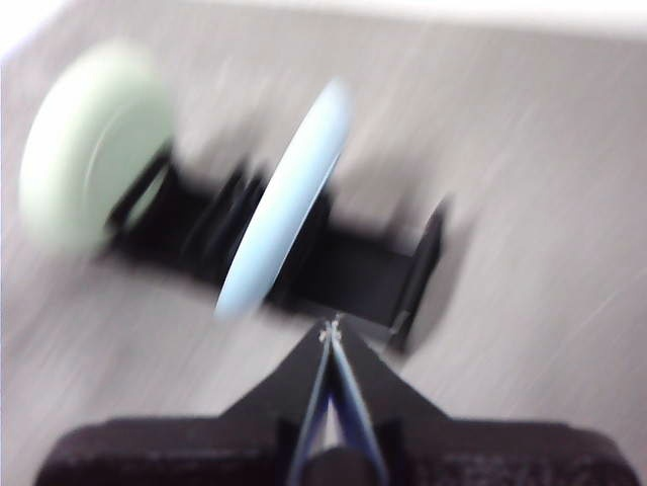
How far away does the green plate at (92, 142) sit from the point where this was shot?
about 39.0 cm
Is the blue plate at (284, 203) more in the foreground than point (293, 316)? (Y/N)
Y
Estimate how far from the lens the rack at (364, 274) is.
about 44.7 cm
